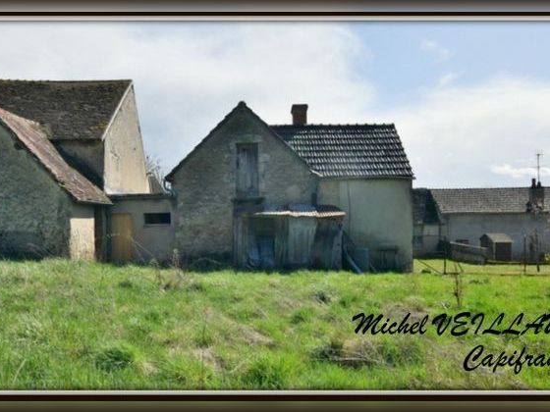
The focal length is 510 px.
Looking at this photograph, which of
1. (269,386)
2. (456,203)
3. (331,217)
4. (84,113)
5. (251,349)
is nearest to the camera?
(269,386)

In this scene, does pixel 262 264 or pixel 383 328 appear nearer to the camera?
pixel 383 328

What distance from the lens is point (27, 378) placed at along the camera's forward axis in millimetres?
5480

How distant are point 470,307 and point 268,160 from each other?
9546 mm

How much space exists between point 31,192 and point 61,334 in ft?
31.4

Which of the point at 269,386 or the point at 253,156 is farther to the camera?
the point at 253,156

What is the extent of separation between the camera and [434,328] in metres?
8.13

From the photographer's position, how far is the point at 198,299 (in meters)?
9.48

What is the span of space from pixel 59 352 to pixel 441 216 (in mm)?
29238

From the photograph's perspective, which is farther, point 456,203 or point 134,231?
point 456,203

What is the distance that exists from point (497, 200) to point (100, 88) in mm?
24979

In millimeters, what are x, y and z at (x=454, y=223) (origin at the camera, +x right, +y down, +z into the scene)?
(11192, 1077, 32488)

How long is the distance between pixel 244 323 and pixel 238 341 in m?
1.05

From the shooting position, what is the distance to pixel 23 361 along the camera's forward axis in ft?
18.6

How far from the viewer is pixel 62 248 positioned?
14798 mm

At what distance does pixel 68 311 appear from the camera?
7.82 meters

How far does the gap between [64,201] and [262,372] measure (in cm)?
1120

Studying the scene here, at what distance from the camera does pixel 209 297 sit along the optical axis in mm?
9792

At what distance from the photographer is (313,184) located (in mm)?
17943

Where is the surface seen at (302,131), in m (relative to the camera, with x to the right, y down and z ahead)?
(1.06, -2.86, 19.62)

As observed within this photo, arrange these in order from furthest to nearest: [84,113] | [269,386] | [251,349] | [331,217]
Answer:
[84,113] > [331,217] > [251,349] > [269,386]

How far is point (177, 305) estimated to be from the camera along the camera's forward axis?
8.89 meters

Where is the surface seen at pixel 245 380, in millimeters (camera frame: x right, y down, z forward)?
(-346, 1999, 5798)
